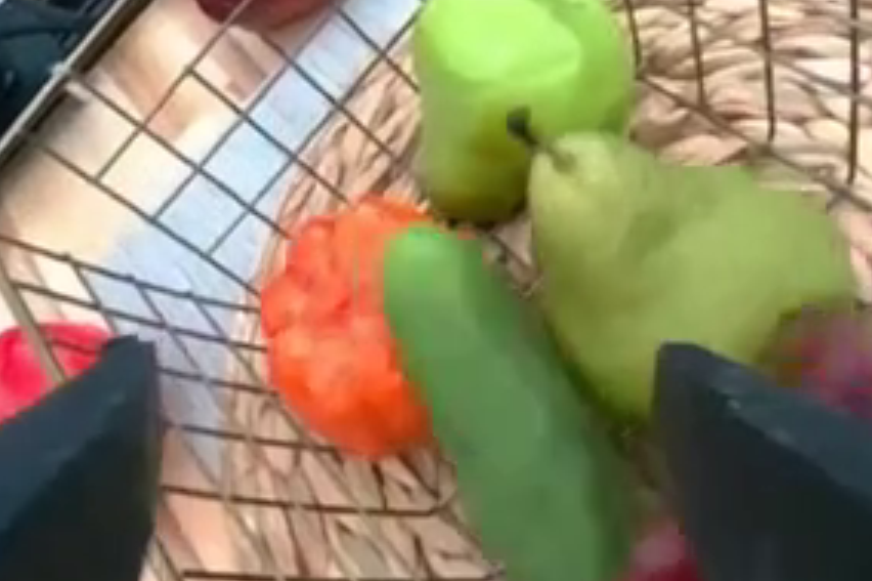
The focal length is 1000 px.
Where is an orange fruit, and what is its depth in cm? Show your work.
Position in the image: (336, 327)
Edge pixels: (342, 446), (346, 204)
Span in pixels = sqrt((346 - 342)**2 + (446 - 204)**2) = 242 px
True span ~ 7.7 cm
Depth = focal length * true span / span in pixels = 1000 * 7.7 / 242 = 31.8 cm
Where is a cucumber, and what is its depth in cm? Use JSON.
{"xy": [505, 416], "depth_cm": 25.2}
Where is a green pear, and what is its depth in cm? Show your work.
Position in the image: (673, 265)
Edge pixels: (541, 307), (786, 187)
Span in pixels = sqrt((786 - 541)**2 + (307 - 187)**2) = 273 px
True span ~ 6.6 cm
Depth = focal length * true span / span in pixels = 1000 * 6.6 / 273 = 24.2 cm
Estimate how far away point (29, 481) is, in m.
0.071
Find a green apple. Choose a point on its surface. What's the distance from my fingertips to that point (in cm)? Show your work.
Where the fingertips would meet: at (422, 382), depth ~ 10.9 cm
Green apple: at (514, 66), depth ~ 30.3 cm
Ahead = object depth - fingertip depth = 30.3 - 10.9 = 19.4 cm
Right of the fingertips ~ 4.7 cm
Down from the fingertips ~ -6.3 cm
Straight-line distance = sqrt(ahead**2 + right**2 + down**2) = sqrt(19.4**2 + 4.7**2 + (-6.3)**2) = 20.9 cm
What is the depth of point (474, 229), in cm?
35.9
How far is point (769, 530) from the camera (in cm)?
8.4
